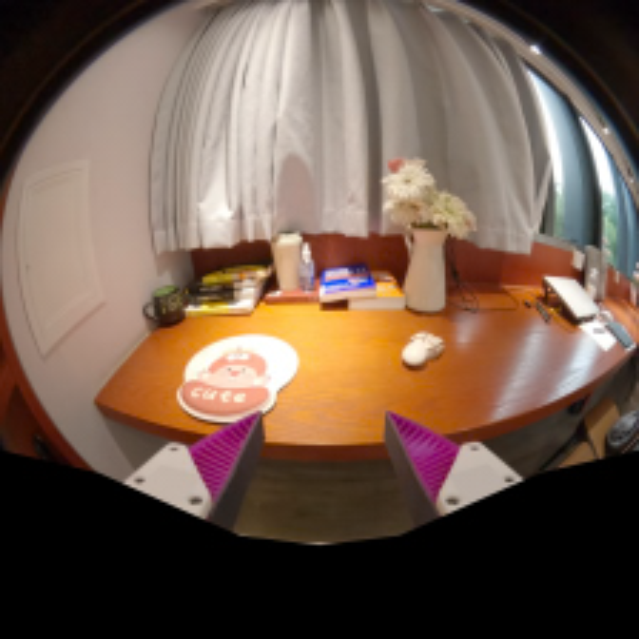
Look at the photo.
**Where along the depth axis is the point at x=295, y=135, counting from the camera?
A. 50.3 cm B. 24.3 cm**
A. 50.3 cm

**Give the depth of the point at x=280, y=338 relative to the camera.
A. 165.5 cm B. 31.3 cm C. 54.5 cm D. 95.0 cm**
C. 54.5 cm

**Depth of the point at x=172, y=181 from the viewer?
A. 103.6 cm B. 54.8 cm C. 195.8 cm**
B. 54.8 cm

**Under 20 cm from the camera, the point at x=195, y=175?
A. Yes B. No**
B. No

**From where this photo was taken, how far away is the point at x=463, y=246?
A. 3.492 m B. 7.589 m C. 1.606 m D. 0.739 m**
D. 0.739 m

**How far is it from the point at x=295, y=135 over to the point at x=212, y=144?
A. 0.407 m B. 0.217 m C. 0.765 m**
B. 0.217 m

